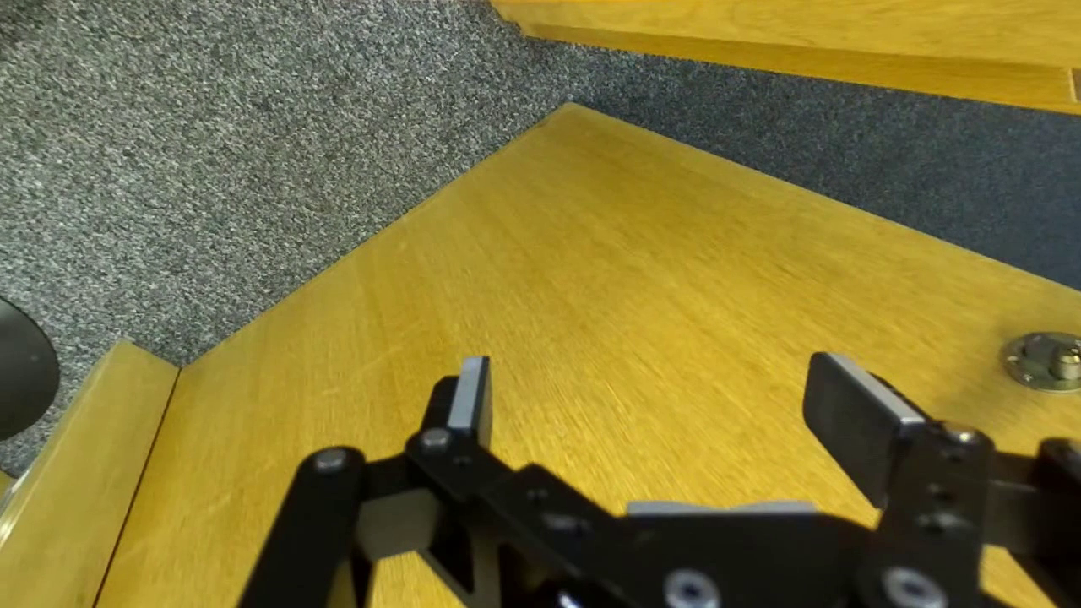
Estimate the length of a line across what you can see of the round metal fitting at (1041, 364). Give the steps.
Actual size ≈ 3.6 cm
Opposite edges: (1041, 331), (1041, 390)
Size in the image = 390 - 331 = 59 px
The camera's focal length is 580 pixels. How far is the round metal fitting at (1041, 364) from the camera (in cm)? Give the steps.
Distance = focal length · actual size / size in the image = 580 · 3.6 / 59 = 35.4 cm
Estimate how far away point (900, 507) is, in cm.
8.6
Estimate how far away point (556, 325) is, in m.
0.633
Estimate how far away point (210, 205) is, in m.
1.013
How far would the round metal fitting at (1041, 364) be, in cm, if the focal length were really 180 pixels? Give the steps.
Distance = focal length · actual size / size in the image = 180 · 3.6 / 59 = 11.0 cm
